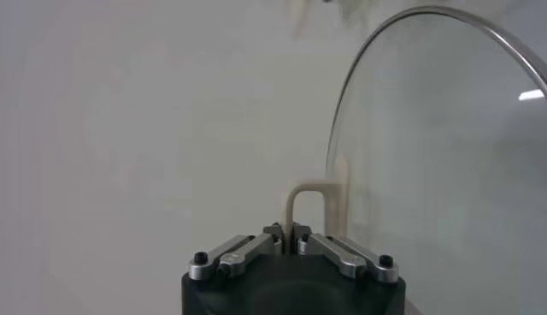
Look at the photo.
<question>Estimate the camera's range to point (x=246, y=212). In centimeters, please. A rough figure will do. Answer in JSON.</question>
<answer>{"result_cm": 59}</answer>
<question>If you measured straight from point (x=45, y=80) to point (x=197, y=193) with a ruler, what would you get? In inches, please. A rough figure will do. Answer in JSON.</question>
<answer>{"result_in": 16}</answer>
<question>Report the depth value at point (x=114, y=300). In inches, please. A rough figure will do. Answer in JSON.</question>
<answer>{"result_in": 25}</answer>
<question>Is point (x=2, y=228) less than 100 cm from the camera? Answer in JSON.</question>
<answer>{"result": true}</answer>
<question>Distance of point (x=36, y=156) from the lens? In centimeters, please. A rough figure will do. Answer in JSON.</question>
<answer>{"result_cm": 61}</answer>
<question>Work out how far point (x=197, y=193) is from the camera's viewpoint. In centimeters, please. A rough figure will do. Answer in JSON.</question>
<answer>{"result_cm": 61}</answer>
